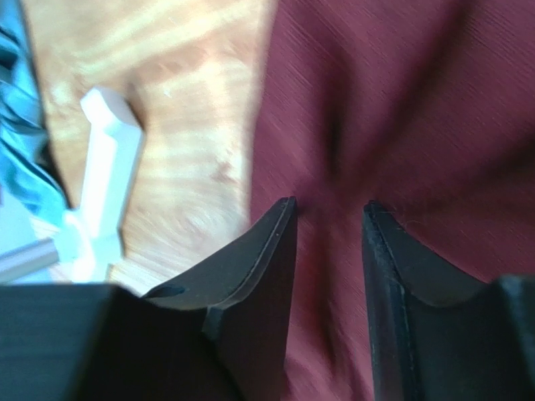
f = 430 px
Question: Figure out whether the cloth near 485,101 lies left or right of the hand.
Answer: right

